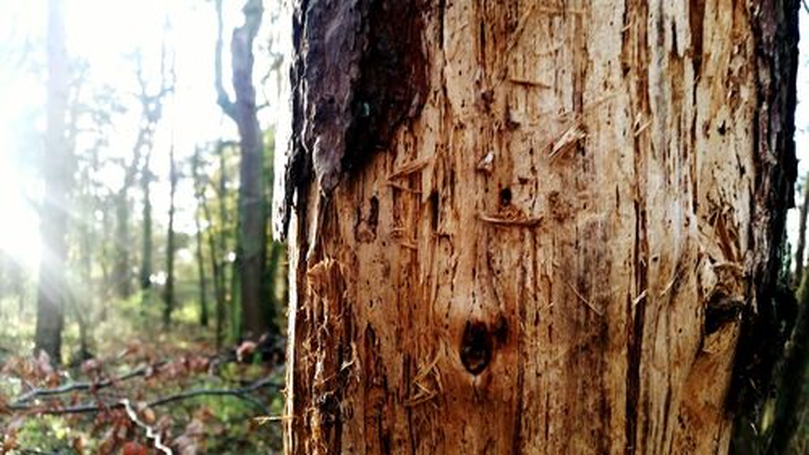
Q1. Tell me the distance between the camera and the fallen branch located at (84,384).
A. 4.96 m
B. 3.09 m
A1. A

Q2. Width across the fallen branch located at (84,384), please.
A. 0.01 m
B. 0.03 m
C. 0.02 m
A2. B

